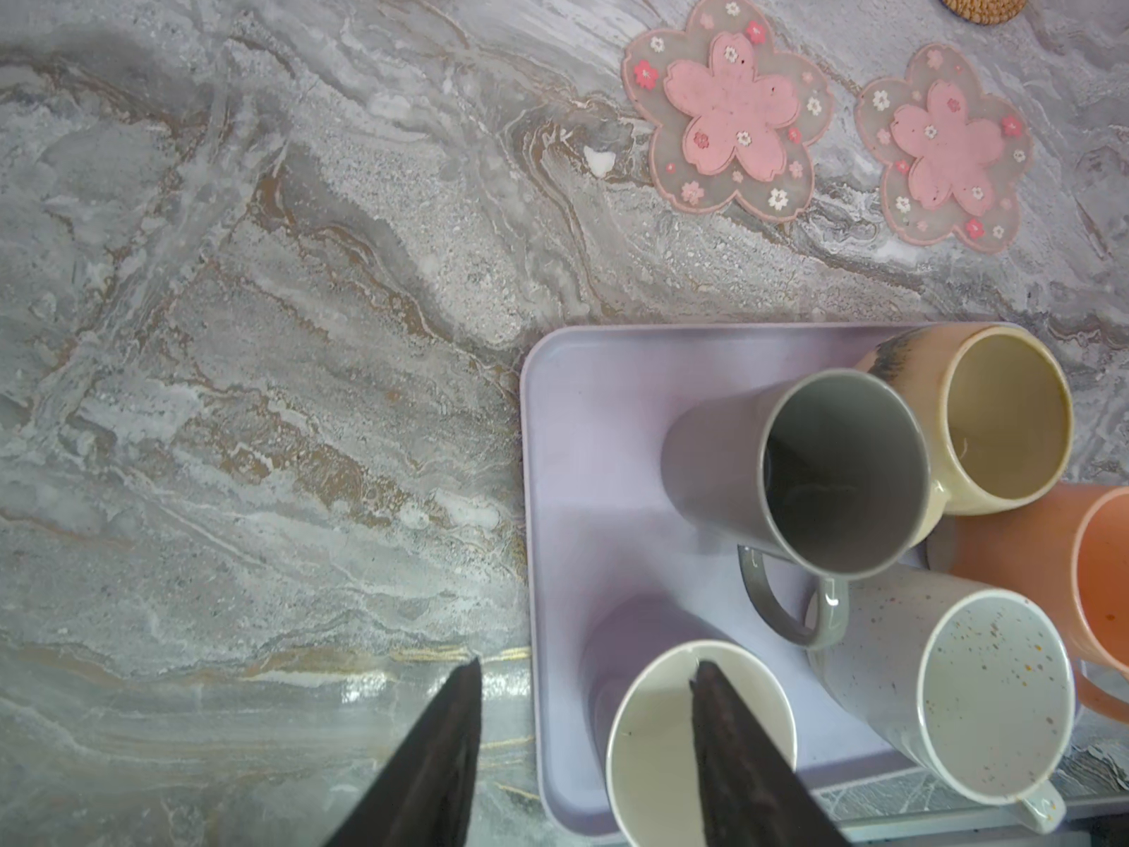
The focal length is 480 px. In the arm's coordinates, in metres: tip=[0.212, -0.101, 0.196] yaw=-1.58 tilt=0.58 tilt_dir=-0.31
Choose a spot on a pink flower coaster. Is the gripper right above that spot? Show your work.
Pink flower coaster: at (736, 101)
Spot straight below the gripper: (519, 538)
Error right in the image: about 0.144 m
Error up in the image: about 0.274 m
Image right, in the arm's axes = (cos(yaw), sin(yaw)) = (cos(-1.58), sin(-1.58)) = (-0.009, -1.000)
Image up, in the arm's axes = (-sin(yaw), cos(yaw)) = (1.000, -0.009)
Move = error right * image right + error up * image up = 0.144 * (-0.009, -1.000) + 0.274 * (1.000, -0.009) = (0.273, -0.146) m
New position = tip + move = (0.212, -0.101) + (0.273, -0.146) = (0.485, -0.247) m
Length of the move = sqrt(0.273^2 + (-0.146)^2) = 0.310 m
Lined up (within 0.02 m)? 0.310 >= 0.02, so no
